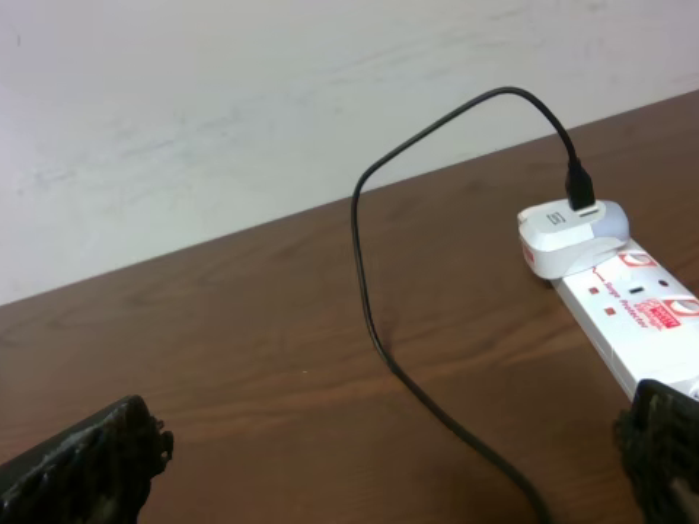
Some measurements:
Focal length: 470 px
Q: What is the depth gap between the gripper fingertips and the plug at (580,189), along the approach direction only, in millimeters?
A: 243 mm.
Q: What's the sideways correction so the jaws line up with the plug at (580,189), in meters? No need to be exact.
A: Right 0.14 m.
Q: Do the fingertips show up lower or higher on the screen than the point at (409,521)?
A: Higher.
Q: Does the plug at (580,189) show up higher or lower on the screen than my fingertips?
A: Higher.
